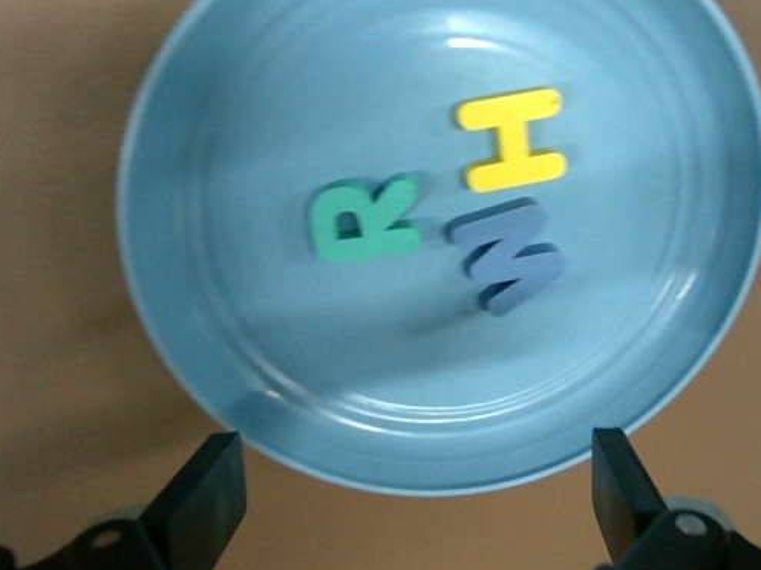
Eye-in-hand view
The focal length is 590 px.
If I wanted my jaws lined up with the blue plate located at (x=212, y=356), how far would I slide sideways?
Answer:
69 mm left
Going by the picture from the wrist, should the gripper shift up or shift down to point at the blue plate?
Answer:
up
